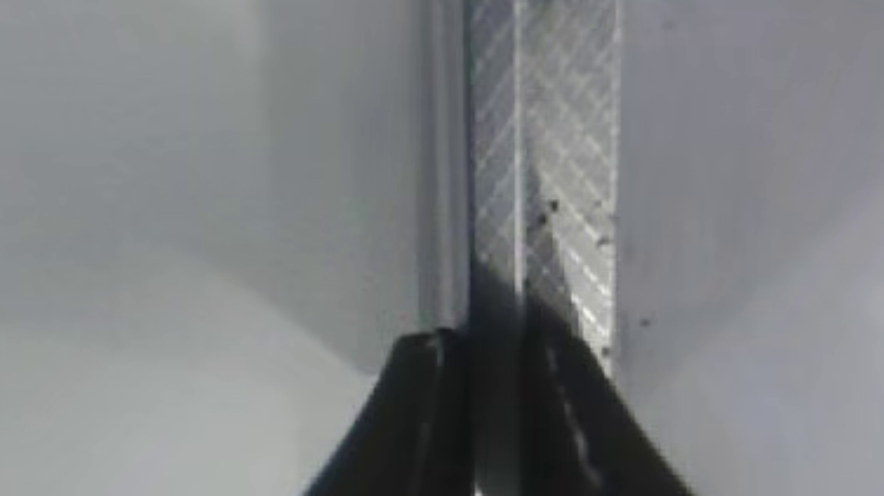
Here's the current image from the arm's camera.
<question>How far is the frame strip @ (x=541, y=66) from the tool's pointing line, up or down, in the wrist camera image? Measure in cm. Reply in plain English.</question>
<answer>A correction of 3.9 centimeters up.</answer>
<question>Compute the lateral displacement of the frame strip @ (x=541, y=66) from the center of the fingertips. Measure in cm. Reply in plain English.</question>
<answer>0.4 centimeters to the right or so.</answer>
